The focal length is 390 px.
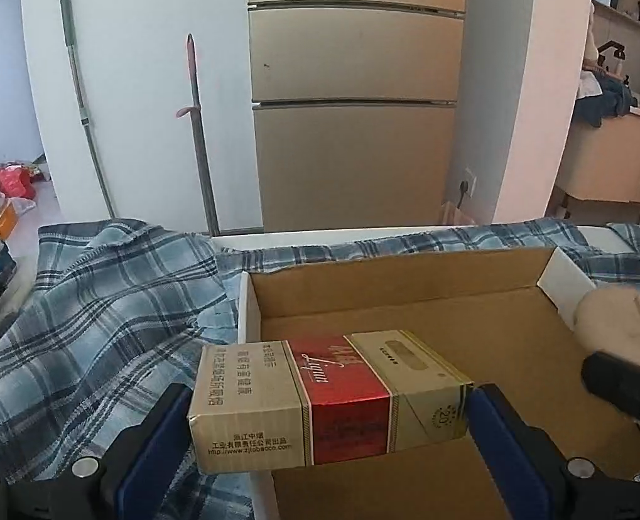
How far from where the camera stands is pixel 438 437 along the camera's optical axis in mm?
109

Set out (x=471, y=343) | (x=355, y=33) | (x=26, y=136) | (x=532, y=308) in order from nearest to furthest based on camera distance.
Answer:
(x=471, y=343)
(x=532, y=308)
(x=355, y=33)
(x=26, y=136)

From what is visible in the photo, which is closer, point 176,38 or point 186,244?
point 186,244

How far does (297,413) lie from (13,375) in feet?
0.58

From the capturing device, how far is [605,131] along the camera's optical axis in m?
1.04

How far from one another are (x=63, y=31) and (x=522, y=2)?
5.198 feet

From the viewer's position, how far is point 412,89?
0.89 m

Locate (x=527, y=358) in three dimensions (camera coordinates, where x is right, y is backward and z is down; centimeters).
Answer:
(14.2, -23.0, 6.6)

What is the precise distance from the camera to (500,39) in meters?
1.03

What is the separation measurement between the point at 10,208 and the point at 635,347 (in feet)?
9.11

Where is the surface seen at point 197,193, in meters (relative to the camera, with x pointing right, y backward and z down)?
(-0.508, -1.534, -0.278)

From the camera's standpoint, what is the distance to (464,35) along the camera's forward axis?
1235 millimetres

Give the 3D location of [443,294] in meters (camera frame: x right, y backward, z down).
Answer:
(0.090, -0.273, 0.025)

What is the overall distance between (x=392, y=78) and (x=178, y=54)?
0.82 metres

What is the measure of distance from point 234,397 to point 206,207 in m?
1.18

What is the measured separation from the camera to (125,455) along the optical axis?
0.07 m

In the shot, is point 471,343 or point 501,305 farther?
point 501,305

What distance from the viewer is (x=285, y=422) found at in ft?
0.33

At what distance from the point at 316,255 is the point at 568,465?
0.26m

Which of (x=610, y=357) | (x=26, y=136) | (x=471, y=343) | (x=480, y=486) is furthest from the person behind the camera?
(x=26, y=136)

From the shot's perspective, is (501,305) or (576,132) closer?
(501,305)

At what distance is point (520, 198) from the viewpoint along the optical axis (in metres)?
1.22

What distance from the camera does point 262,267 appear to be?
0.975ft
